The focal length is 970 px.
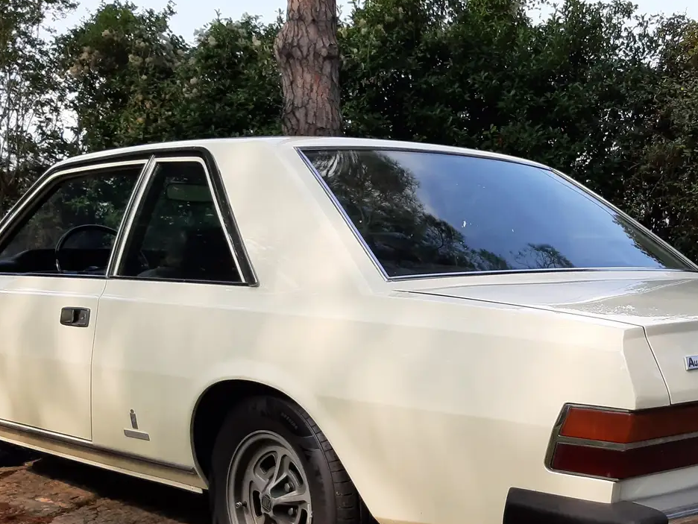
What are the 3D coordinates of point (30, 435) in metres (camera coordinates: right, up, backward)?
(-1.35, -0.74, -4.21)

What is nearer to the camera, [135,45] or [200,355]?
[200,355]

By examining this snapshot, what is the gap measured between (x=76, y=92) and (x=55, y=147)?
97 centimetres

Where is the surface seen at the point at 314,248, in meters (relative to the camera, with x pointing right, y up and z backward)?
(-0.11, 0.04, -3.08)

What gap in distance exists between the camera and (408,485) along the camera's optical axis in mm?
2663

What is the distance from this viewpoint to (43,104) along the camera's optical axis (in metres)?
16.0

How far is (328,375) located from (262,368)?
29 cm

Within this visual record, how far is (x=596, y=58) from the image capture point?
37.9ft

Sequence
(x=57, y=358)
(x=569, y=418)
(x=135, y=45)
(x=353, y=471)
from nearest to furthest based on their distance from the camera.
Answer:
1. (x=569, y=418)
2. (x=353, y=471)
3. (x=57, y=358)
4. (x=135, y=45)

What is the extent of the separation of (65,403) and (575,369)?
2341 millimetres

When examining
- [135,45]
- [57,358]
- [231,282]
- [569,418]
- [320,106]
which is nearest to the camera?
[569,418]

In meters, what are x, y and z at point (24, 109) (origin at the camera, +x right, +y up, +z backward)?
(-5.18, 2.44, -16.04)

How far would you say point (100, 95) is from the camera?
48.7ft

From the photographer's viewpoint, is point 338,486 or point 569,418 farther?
point 338,486

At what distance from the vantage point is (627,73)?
11.1 metres

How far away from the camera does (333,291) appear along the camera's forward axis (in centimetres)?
296

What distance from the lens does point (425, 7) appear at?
40.7 feet

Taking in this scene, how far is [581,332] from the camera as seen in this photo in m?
2.34

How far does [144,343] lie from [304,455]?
0.89 m

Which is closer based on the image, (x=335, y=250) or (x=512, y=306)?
(x=512, y=306)

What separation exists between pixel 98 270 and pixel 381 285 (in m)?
1.58

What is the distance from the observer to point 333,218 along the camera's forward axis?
10.2 feet

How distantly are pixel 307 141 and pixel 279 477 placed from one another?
1.20 meters
